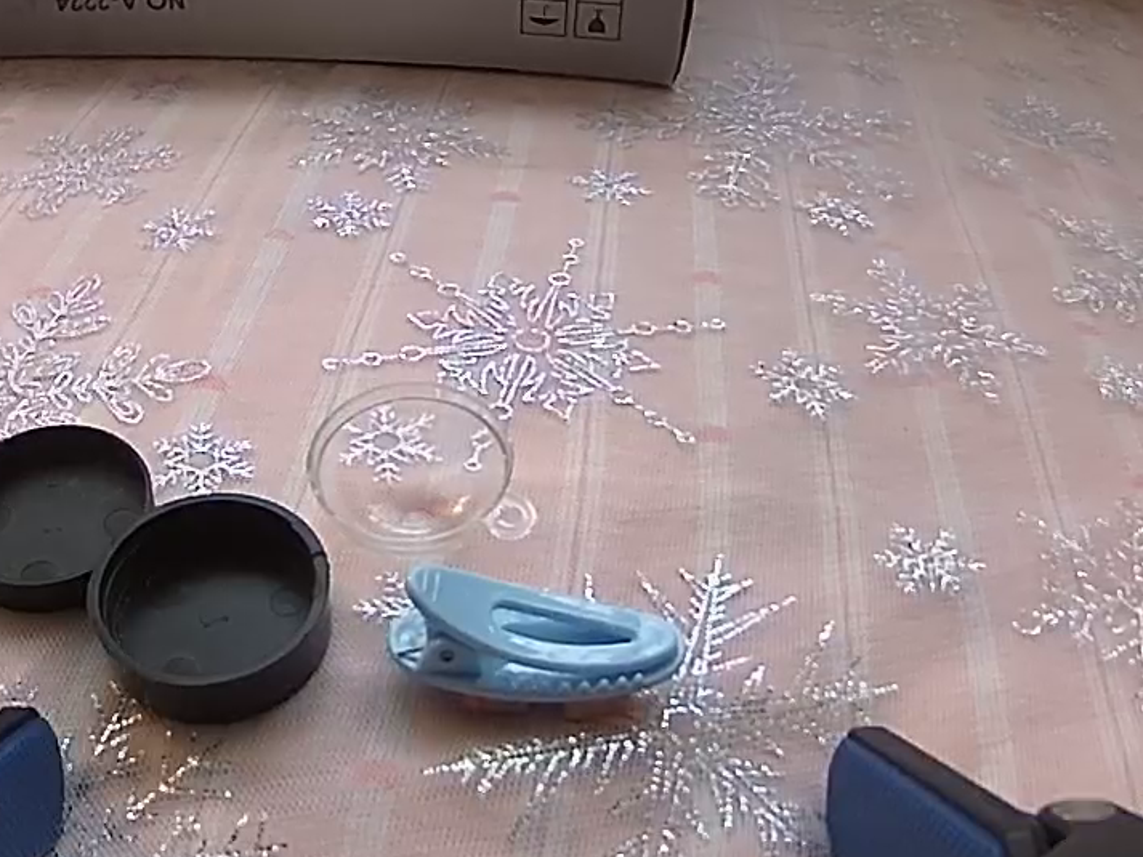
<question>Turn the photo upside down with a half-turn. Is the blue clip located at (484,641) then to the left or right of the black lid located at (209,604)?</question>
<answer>left</answer>
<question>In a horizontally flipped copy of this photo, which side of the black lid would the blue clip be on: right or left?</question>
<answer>left</answer>
